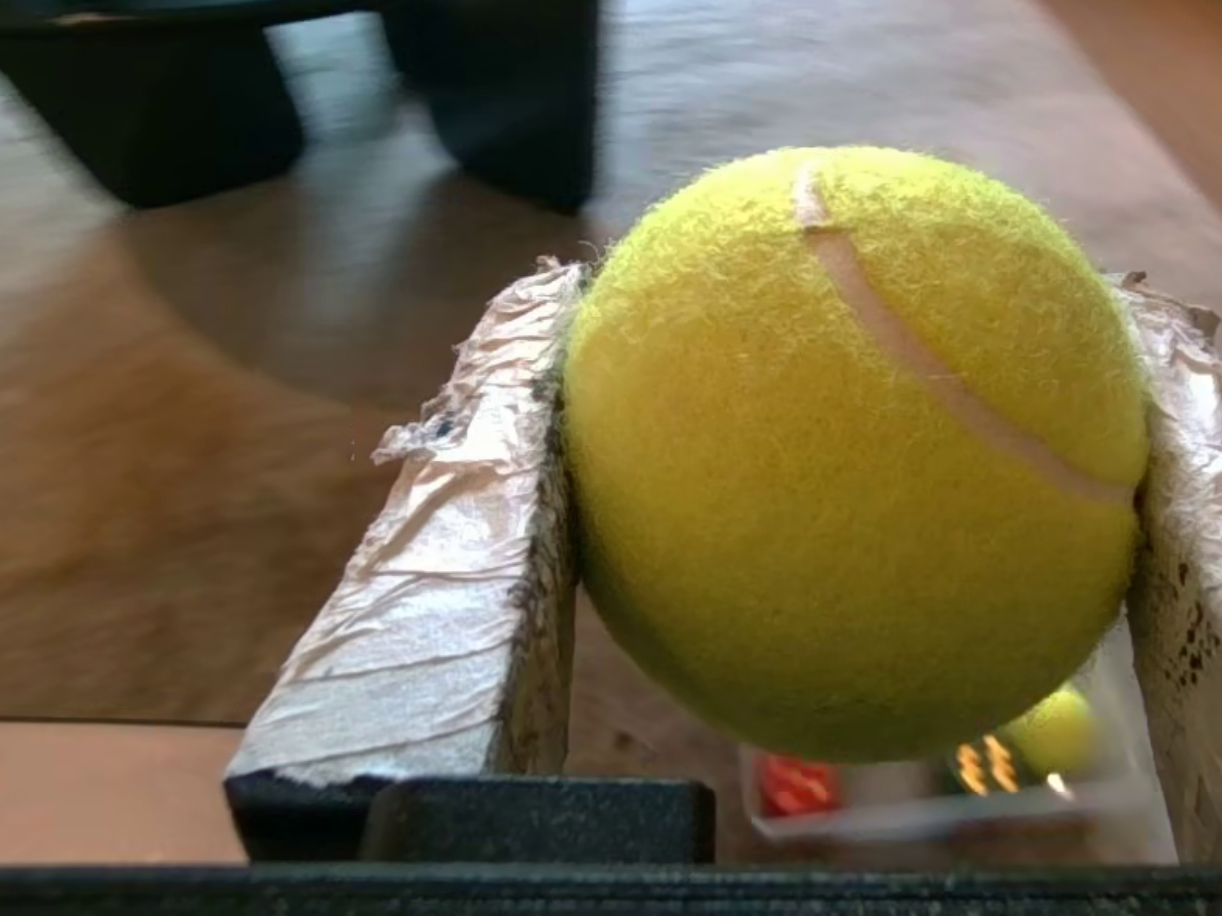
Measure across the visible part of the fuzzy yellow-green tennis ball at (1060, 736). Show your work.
True size ≈ 5.9 cm
Edge pixels: (1025, 761), (1092, 714)
Apparent size = √((1092 − 1025)² + (761 − 714)²) = 82 px
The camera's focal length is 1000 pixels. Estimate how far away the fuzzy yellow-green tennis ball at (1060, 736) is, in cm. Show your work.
Depth = focal length × true size / apparent size = 1000 × 5.9 / 82 = 72.0 cm
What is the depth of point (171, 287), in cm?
106.9
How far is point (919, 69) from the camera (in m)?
1.354
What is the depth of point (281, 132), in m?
1.154
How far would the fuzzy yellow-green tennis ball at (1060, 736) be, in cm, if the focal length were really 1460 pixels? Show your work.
Depth = focal length × true size / apparent size = 1460 × 5.9 / 82 = 105.0 cm
